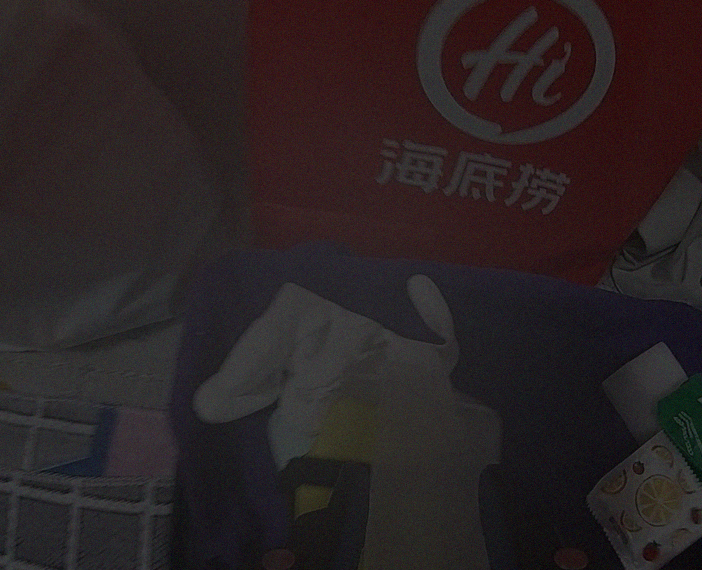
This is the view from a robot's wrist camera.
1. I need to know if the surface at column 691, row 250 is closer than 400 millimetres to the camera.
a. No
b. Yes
b.
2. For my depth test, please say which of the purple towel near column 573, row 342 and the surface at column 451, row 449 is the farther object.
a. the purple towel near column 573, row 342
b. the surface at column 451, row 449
a.
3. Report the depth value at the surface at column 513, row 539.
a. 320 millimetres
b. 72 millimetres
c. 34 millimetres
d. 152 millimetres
b.
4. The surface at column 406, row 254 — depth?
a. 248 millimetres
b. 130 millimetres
a.
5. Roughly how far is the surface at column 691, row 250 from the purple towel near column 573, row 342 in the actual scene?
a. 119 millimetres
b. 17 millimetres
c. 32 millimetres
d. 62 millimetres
a.
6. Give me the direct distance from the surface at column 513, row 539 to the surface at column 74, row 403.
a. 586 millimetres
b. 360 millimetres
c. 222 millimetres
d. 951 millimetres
c.
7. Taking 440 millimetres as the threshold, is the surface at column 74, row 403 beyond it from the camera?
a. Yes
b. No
b.
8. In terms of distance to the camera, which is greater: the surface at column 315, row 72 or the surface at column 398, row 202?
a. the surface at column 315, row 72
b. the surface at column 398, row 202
b.
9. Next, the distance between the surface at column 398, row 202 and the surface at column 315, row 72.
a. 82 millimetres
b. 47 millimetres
a.
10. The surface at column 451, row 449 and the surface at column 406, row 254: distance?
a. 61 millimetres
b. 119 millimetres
b.
